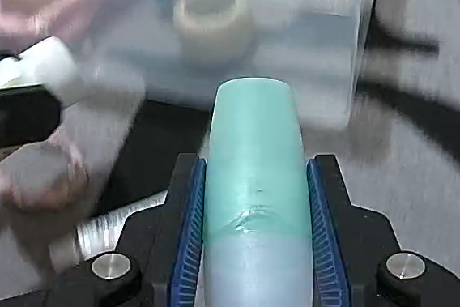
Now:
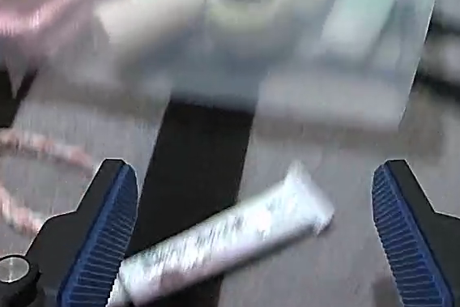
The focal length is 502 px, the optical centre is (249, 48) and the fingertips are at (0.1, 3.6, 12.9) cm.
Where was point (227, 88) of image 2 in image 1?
[193, 89]
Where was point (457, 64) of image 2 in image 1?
[410, 75]
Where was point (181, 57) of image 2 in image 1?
[155, 59]
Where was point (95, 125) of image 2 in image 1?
[78, 116]
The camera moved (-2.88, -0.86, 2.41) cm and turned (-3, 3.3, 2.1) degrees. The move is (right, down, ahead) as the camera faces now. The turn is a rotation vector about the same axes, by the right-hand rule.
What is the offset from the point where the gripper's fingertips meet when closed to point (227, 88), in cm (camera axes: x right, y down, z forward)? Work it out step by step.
Match in image 1: (193, 89)
Lens distortion: small
Corrected for the turn = (193, 89) rotated by (3, -3.3, -2.1) degrees = (165, 65)
Parallax in x = 165 - 227 = -62 px
Pixels from centre = 165 - 249 = -84 px
Depth = (focal length * move right - pixels from centre * move ahead) / parallax = (502 * (-2.88) - (-84) * 2.41) / (-62) = (-1445.76 - (-202.44)) / (-62) = -1243.32 / (-62) = 20.1 cm
Right of the camera = (x - centre x) * depth / focal length = (227 - 249) * 20.1 / 502 = -0.9 cm
Down from the camera = (y - centre y) * depth / focal length = (88 - 48) * 20.1 / 502 = 1.6 cm
From the fingertips = (right, down, depth) - fingertips = (-0.9, 1.6, 20.1) - (0.1, 3.6, 12.9) = (-1.0, -2.0, 7.2) cm
Would the fingertips close on that exact spot? no
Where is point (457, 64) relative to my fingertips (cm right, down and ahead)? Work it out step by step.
Match in image 1: (410, 75)
Lens distortion: too large to triangulate
Depth by eye ~ 21.0 cm
Right of the camera ~ 9.3 cm
Down from the camera ~ 0.7 cm
From the fingertips = (right, down, depth) - fingertips = (9.3, 0.7, 21.0) - (0.1, 3.6, 12.9) = (9.2, -2.9, 8.1) cm
Would the fingertips close on that exact spot? no
